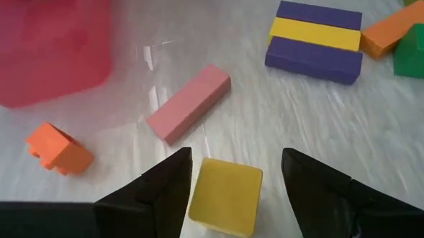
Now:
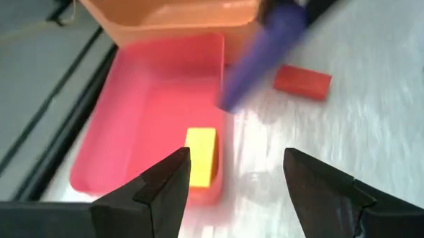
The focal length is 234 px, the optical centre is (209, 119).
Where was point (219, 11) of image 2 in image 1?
out of view
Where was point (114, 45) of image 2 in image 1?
out of view
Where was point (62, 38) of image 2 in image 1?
out of view
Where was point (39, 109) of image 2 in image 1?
out of view
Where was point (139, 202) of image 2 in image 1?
on the gripper
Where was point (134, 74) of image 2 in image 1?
out of view
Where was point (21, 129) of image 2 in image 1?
out of view
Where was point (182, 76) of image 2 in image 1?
[25, 3]
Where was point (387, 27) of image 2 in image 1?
out of view
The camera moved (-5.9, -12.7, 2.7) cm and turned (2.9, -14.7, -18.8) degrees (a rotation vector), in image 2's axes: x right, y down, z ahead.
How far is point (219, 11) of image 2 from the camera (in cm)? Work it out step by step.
In image 1: out of view, so can't triangulate
Depth by eye ≈ 39.4 cm
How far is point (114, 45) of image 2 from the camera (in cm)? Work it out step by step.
In image 1: out of view, so can't triangulate
Depth by eye ≈ 36.6 cm
